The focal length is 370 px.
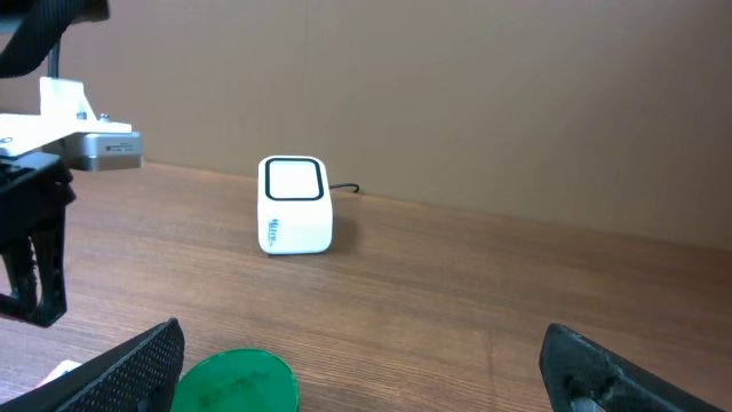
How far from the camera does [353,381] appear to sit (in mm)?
301

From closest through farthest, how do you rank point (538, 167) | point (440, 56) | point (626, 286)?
point (626, 286) < point (440, 56) < point (538, 167)

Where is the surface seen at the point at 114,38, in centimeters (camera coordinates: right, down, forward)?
(-41.0, -27.6, 60.9)

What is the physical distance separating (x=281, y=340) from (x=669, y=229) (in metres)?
0.611

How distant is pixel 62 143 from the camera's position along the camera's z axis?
0.702 ft

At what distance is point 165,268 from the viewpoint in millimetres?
411

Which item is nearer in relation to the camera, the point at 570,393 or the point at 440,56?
the point at 570,393

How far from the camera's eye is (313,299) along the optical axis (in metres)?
0.388

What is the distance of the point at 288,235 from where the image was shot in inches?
17.59

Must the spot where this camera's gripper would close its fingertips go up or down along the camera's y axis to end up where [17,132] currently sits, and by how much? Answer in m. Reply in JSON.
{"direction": "up", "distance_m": 0.075}

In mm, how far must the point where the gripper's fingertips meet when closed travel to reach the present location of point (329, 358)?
247

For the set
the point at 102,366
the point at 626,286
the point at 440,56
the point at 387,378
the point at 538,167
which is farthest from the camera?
the point at 538,167

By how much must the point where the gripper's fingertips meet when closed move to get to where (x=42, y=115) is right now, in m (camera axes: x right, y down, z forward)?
(-0.193, -0.089, 0.127)

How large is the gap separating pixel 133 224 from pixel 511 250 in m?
0.512

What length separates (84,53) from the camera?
62.9cm

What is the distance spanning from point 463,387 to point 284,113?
1.571ft

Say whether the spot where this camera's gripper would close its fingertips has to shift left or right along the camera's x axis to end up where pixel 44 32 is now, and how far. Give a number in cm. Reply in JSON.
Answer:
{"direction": "left", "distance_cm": 13.9}

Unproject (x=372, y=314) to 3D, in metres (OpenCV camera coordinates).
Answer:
(0.010, 0.110, 0.375)

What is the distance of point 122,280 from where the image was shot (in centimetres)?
38.7

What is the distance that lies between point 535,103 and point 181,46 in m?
0.558

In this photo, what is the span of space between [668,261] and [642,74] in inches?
10.42

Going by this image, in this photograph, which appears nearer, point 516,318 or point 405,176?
point 516,318

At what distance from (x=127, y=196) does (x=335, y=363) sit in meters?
0.438

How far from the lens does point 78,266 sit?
0.401m

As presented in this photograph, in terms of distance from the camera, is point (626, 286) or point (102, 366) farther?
point (626, 286)

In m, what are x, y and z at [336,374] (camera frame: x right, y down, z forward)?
(-0.021, 0.140, 0.306)

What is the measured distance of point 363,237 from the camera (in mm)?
511
